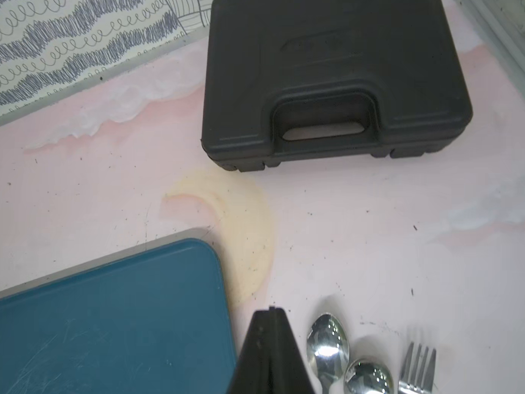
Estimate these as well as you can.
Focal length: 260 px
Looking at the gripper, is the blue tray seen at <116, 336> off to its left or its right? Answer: Left.
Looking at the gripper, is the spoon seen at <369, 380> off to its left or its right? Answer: Right.
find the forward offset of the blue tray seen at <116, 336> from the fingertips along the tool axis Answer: 10.5 cm.
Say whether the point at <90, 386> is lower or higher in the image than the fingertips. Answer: Lower.
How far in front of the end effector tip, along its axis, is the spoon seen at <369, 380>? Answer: 4.8 cm.
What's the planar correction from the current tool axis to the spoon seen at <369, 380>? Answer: Right: 7.8 cm / down: 12.8 cm.
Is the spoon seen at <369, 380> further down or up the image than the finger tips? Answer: Down.
